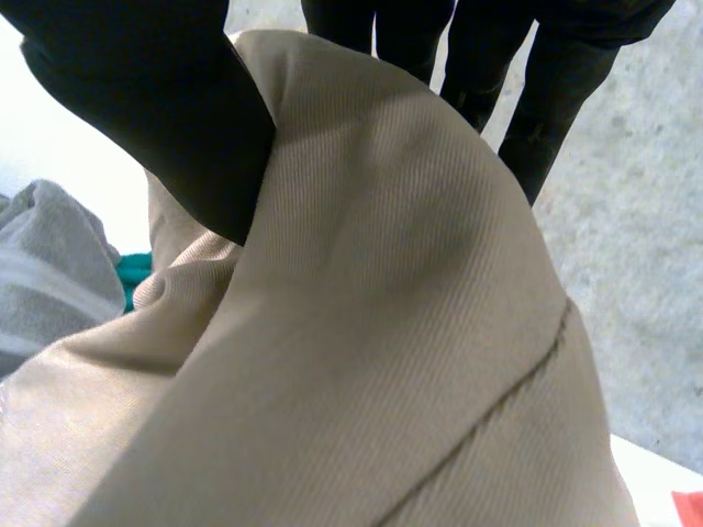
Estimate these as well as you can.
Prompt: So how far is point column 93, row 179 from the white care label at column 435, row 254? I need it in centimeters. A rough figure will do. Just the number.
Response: can't see any white care label

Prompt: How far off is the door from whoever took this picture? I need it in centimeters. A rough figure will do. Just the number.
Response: no door visible

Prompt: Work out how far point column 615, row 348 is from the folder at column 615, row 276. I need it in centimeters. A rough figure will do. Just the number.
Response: not found

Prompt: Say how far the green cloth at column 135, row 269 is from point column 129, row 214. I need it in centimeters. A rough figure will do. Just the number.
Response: 32

